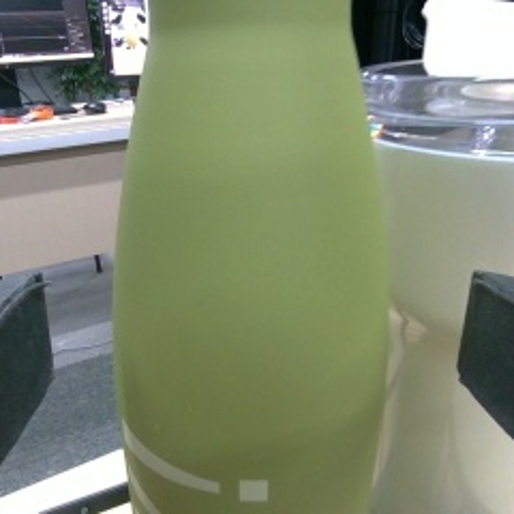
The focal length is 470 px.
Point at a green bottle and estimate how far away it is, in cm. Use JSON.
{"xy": [251, 298], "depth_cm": 8.5}
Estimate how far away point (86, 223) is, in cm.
143.9
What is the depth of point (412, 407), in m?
0.156
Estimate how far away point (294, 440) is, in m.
0.093
